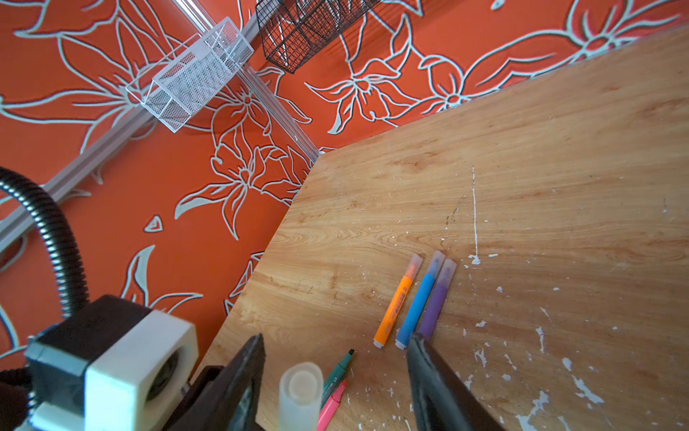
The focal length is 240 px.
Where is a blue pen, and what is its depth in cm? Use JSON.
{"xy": [434, 268], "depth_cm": 33.8}
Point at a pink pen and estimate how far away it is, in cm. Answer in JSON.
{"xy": [328, 410], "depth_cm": 31.2}
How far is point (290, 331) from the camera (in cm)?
45.2
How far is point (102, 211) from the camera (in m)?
0.512
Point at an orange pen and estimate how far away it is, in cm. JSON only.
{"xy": [403, 289], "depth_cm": 34.6}
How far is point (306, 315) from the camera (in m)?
0.450
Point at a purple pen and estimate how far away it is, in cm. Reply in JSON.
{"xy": [436, 301], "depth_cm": 30.8}
